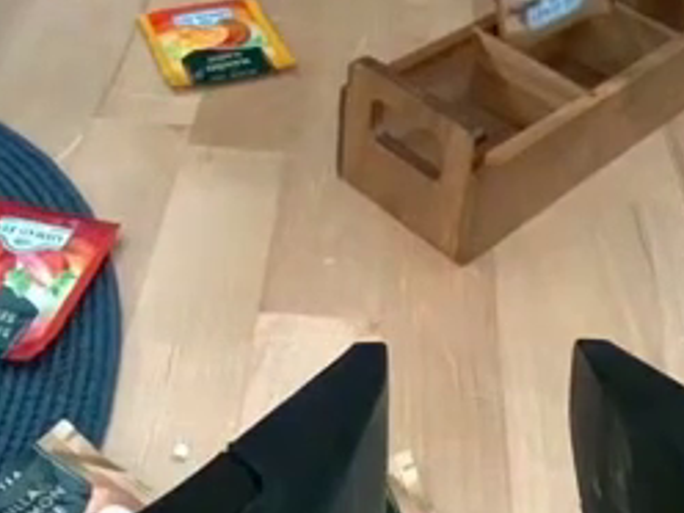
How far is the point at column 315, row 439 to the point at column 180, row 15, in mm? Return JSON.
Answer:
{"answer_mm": 453}
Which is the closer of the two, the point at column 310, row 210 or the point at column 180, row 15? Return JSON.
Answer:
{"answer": "point at column 310, row 210"}
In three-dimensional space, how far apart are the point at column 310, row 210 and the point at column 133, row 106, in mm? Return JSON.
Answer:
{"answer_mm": 115}
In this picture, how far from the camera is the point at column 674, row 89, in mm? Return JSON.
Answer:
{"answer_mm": 441}
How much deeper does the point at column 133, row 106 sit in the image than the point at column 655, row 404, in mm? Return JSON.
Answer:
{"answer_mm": 354}
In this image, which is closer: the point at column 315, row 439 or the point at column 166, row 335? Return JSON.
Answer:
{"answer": "point at column 315, row 439"}
